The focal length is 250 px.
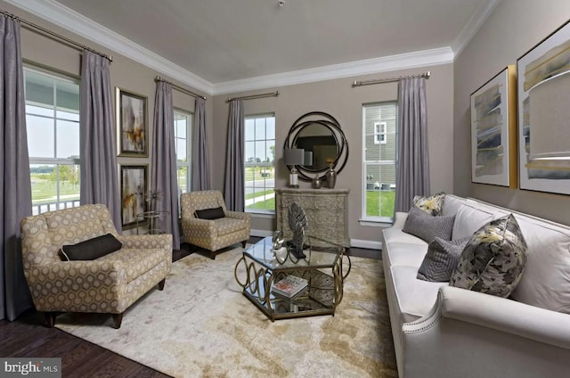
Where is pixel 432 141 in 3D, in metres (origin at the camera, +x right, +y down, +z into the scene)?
(2.09, -0.67, 3.54)

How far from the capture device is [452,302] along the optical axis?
1.05 meters

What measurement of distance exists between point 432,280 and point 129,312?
238 cm

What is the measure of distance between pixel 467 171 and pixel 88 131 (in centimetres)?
440

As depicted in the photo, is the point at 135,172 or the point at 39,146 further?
the point at 135,172

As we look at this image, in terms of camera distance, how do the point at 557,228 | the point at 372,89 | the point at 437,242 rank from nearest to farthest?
1. the point at 557,228
2. the point at 437,242
3. the point at 372,89

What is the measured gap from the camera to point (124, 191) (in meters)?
3.29

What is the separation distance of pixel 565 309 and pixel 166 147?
4.13 meters

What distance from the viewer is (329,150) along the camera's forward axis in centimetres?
407

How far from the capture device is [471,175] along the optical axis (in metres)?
2.88

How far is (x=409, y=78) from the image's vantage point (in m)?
3.52

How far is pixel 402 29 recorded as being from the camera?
2934 mm

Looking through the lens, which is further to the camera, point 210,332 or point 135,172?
point 135,172

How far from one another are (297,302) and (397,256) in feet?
3.10

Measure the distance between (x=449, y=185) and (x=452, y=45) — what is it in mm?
1845

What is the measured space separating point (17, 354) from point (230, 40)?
3.51 m

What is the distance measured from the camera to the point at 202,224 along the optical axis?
3.47m

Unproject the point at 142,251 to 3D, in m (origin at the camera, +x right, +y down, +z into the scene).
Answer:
(-1.35, 0.59, 2.37)

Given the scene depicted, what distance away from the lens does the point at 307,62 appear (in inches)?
150

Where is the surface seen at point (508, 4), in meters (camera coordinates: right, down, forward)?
(1.94, -1.59, 2.16)

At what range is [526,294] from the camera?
3.79ft

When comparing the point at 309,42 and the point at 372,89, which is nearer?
the point at 309,42

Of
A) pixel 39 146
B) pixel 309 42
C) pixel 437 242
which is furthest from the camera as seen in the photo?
pixel 309 42
